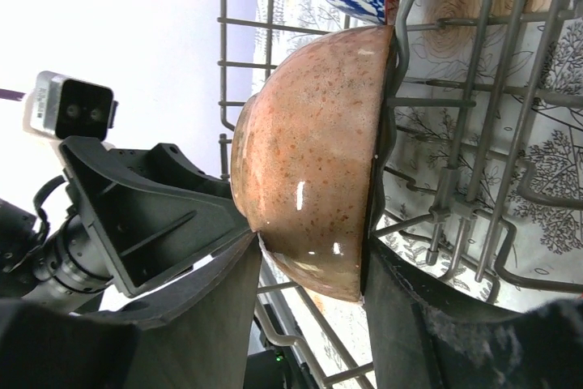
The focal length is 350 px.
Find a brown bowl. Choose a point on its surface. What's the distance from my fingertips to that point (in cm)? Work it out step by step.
Where the fingertips would meet: pixel (308, 241), depth: about 14.9 cm
Brown bowl: pixel (305, 137), depth: about 11.8 cm
Forward = object depth - fingertip depth = 11.8 - 14.9 = -3.1 cm
Right of the fingertips: about -0.1 cm
Down from the fingertips: about -3.9 cm
Total distance = sqrt(forward^2 + right^2 + down^2) = sqrt((-3.1)^2 + (-0.1)^2 + (-3.9)^2) = 5.0 cm
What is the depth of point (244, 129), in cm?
13.7
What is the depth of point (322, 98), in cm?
11.8
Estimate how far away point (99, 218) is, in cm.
20.2
